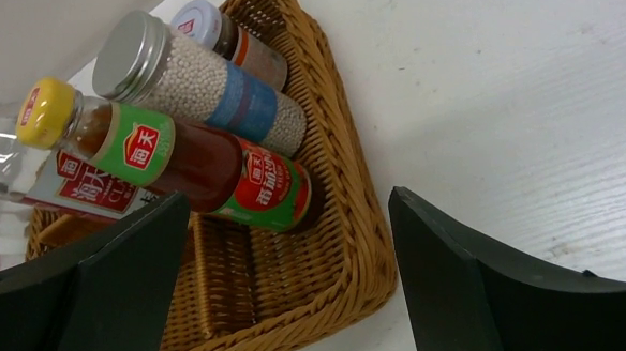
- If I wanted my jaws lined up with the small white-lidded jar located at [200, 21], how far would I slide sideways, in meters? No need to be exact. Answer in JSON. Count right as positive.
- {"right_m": -0.07}
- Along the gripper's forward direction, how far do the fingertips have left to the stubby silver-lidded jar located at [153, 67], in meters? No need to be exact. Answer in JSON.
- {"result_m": 0.11}
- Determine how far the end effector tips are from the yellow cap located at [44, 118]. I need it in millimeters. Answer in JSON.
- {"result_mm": 116}
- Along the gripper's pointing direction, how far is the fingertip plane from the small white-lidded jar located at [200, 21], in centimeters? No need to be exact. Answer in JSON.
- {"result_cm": 19}
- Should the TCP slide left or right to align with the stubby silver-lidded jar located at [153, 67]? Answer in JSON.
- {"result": "left"}
